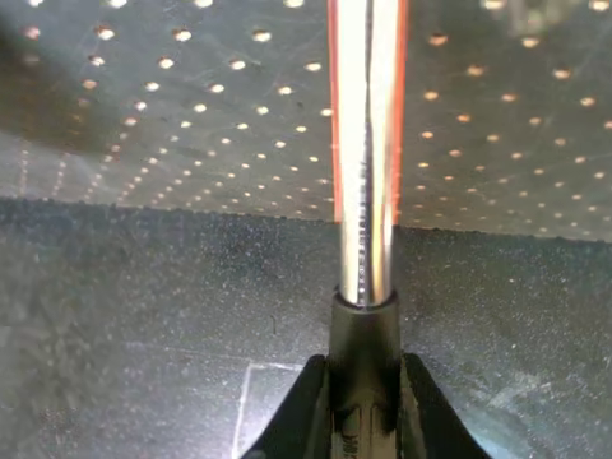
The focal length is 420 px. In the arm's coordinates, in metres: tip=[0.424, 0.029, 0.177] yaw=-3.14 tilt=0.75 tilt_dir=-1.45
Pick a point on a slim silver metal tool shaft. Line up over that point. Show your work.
Slim silver metal tool shaft: at (367, 191)
Spot straight below the gripper: (363, 361)
Error right in the image ≈ 0.004 m
Error up in the image ≈ 0.030 m
Image right, in the arm's axes = (cos(yaw), sin(yaw)) = (cos(-3.14), sin(-3.14)) = (-1.000, -0.002)
Image up, in the arm's axes = (-sin(yaw), cos(yaw)) = (0.002, -1.000)
Move = error right × image right + error up × image up = 0.004 × (-1.000, -0.002) + 0.030 × (0.002, -1.000) = (-0.004, -0.030) m
Target = tip + move = (0.424, 0.029) + (-0.004, -0.030) = (0.420, -0.001) m
Length of the move = √((-0.004)² + (-0.030)²) = 0.030 m
Lined up to begin with (within 0.02 m)? 0.030 ≥ 0.02, so no
